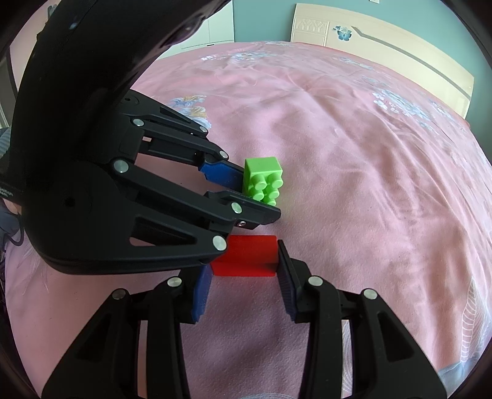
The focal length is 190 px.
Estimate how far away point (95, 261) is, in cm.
4.2
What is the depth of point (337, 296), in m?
0.06
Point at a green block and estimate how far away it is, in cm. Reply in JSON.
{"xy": [262, 180], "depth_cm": 11.2}
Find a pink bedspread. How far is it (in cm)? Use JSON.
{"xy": [385, 201], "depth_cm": 13.2}
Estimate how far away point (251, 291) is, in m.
0.10
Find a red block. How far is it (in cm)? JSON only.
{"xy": [250, 255], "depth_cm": 10.3}
